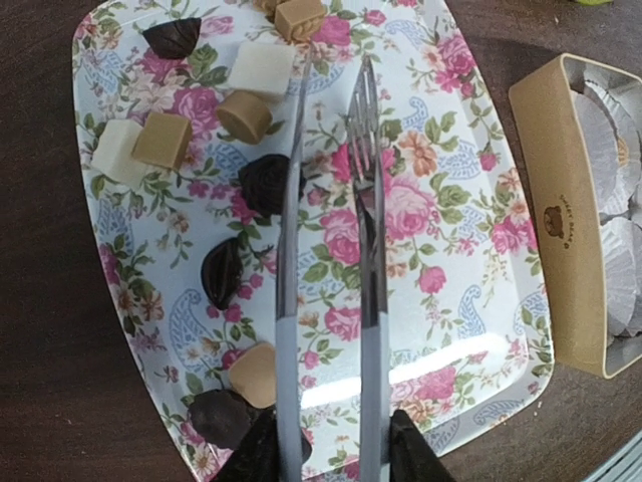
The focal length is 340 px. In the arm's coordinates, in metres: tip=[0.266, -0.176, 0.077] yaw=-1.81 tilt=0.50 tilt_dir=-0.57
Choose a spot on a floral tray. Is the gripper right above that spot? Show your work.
Floral tray: at (471, 362)
Where the gripper would land: (310, 366)
Error right in the picture ≈ 0.092 m
Error up in the picture ≈ -0.006 m
Picture right, in the arm's axes = (cos(yaw), sin(yaw)) = (cos(-1.81), sin(-1.81)) = (-0.237, -0.972)
Picture up, in the arm's axes = (-sin(yaw), cos(yaw)) = (0.972, -0.237)
Move = error right * picture right + error up * picture up = 0.092 * (-0.237, -0.972) + (-0.006) * (0.972, -0.237) = (-0.028, -0.088) m
Goal = tip + move = (0.266, -0.176) + (-0.028, -0.088) = (0.238, -0.264) m
Length of the move = sqrt((-0.028)^2 + (-0.088)^2) = 0.092 m
Lined up (within 0.02 m)? 0.092 >= 0.02, so no
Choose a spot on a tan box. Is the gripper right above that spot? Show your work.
Tan box: at (552, 136)
Where the gripper would land: (310, 366)
Error right in the picture ≈ 0.132 m
Error up in the picture ≈ 0.121 m
Picture right, in the arm's axes = (cos(yaw), sin(yaw)) = (cos(-1.81), sin(-1.81)) = (-0.237, -0.972)
Picture up, in the arm's axes = (-sin(yaw), cos(yaw)) = (0.972, -0.237)
Move = error right * picture right + error up * picture up = 0.132 * (-0.237, -0.972) + 0.121 * (0.972, -0.237) = (0.086, -0.157) m
Goal = tip + move = (0.266, -0.176) + (0.086, -0.157) = (0.352, -0.333) m
Length of the move = sqrt(0.086^2 + (-0.157)^2) = 0.179 m
Lined up (within 0.02 m)? 0.179 >= 0.02, so no
